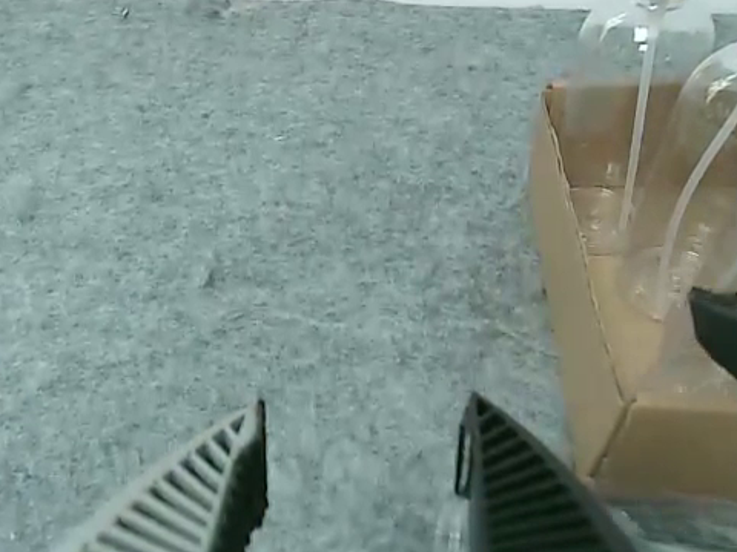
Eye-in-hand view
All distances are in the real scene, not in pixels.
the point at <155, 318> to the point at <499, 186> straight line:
0.158 m.
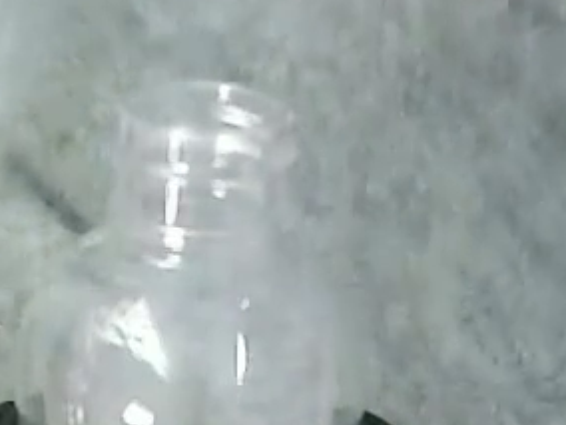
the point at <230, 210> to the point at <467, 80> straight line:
0.061 m.
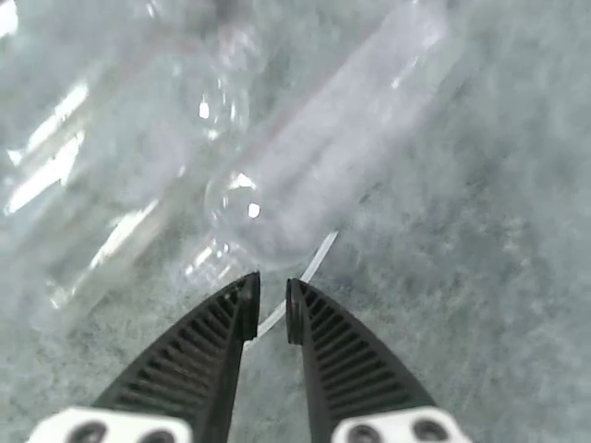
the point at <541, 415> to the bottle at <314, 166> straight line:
0.126 m.
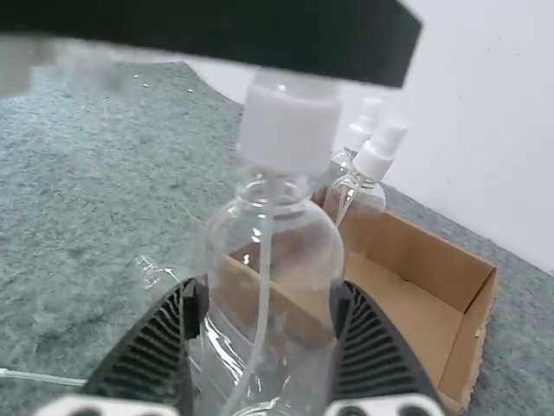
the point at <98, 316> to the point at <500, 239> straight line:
0.492 m.
